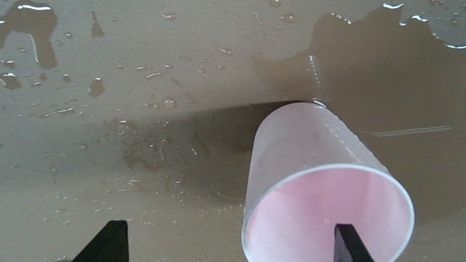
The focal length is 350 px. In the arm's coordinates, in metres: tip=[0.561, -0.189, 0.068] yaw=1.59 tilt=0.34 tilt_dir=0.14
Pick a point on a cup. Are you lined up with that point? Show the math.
Cup: pixel (316, 179)
Where the gripper would land: (233, 156)
Error right in the image ≈ 0.053 m
Error up in the image ≈ -0.010 m
Image right, in the arm's axes = (cos(yaw), sin(yaw)) = (cos(1.59), sin(1.59)) = (-0.019, 1.000)
Image up, in the arm's axes = (-sin(yaw), cos(yaw)) = (-1.000, -0.019)
Move = error right × image right + error up × image up = 0.053 × (-0.019, 1.000) + (-0.010) × (-1.000, -0.019) = (0.009, 0.053) m
Target = tip + move = (0.561, -0.189) + (0.009, 0.053) = (0.570, -0.136) m
Distance to move = √(0.009² + 0.053²) = 0.054 m
Lined up (within 0.02 m)? 0.054 ≥ 0.02, so no
